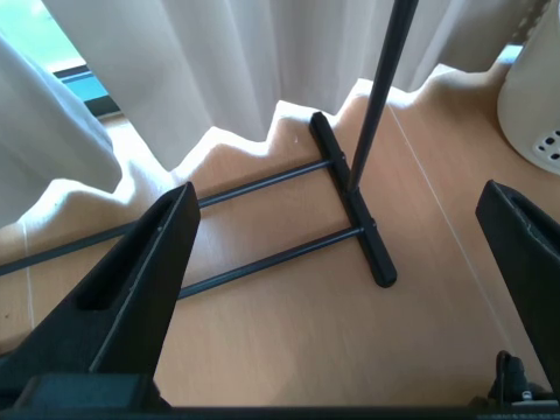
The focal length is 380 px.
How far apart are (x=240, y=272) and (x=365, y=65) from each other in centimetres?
52.2

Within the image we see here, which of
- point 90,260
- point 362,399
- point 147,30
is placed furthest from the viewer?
point 90,260

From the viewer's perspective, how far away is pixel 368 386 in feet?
2.204

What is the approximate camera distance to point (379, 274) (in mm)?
725

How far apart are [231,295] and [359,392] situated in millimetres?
295

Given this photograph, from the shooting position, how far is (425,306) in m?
0.716

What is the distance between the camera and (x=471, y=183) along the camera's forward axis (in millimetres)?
805

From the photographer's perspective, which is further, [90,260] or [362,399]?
[90,260]

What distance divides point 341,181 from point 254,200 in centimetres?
18.6

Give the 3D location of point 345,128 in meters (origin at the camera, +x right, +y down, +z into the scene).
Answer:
(0.153, -0.187, 0.870)

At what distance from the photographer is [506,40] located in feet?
2.553

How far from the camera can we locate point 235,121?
0.783 m

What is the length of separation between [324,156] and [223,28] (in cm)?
36.6

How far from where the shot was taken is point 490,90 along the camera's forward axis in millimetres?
891

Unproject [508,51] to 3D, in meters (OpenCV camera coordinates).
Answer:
(0.572, -0.397, 0.907)

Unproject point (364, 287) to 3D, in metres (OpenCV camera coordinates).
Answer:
(0.166, 0.151, 0.736)

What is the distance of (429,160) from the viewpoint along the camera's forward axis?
0.830 meters

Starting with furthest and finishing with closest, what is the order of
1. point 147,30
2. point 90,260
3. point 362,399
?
point 90,260 > point 362,399 > point 147,30

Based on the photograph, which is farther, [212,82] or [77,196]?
[77,196]

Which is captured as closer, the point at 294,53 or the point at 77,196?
the point at 294,53

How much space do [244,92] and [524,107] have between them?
568 mm

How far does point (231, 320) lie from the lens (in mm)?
731

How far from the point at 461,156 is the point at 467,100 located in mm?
160
